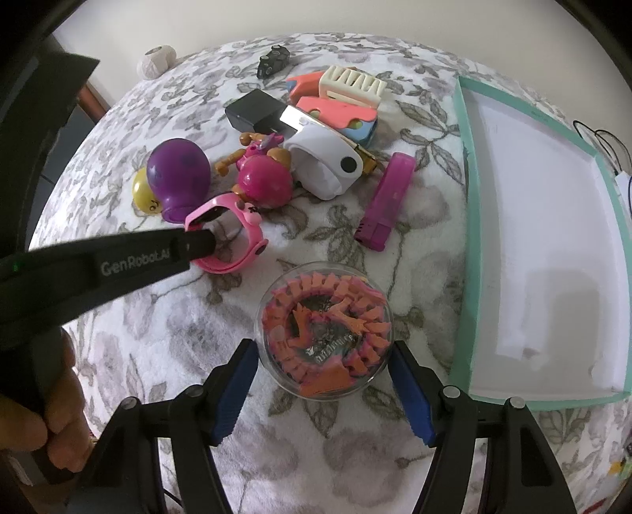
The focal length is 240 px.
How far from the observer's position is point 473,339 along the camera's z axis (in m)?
0.097

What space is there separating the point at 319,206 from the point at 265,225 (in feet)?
0.129

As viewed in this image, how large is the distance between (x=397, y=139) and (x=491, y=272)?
127 mm

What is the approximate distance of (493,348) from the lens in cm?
11.7

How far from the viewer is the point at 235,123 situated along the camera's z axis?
184 millimetres

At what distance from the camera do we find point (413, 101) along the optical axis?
18.3cm

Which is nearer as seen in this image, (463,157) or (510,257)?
(510,257)

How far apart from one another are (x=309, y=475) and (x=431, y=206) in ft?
0.630

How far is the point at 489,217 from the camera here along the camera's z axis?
13.9cm

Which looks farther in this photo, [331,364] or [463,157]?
[463,157]

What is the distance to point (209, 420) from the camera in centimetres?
6.2

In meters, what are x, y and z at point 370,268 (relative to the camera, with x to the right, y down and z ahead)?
(0.030, -0.006, 0.144)

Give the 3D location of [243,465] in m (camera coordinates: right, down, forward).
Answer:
(-0.050, 0.122, 0.119)

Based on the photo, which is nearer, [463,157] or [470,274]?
[470,274]

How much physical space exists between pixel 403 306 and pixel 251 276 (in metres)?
0.096

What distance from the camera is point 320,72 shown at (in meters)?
0.161

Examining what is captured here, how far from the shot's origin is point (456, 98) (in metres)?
0.159

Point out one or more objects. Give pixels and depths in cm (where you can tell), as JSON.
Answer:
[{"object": "round clear container", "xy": [324, 332]}, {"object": "watch", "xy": [233, 237], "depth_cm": 16.3}]
